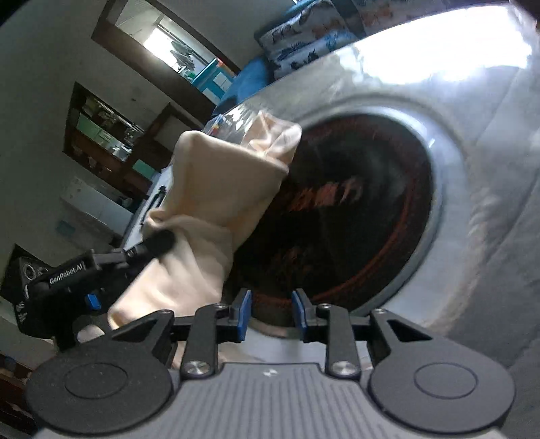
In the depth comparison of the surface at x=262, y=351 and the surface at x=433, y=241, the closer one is the surface at x=433, y=241.
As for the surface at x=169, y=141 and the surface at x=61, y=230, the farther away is the surface at x=61, y=230.
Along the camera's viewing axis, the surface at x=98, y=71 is 193 centimeters out.
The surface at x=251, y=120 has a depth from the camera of 43 centimeters.
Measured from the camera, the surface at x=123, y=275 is 18 centimeters away.
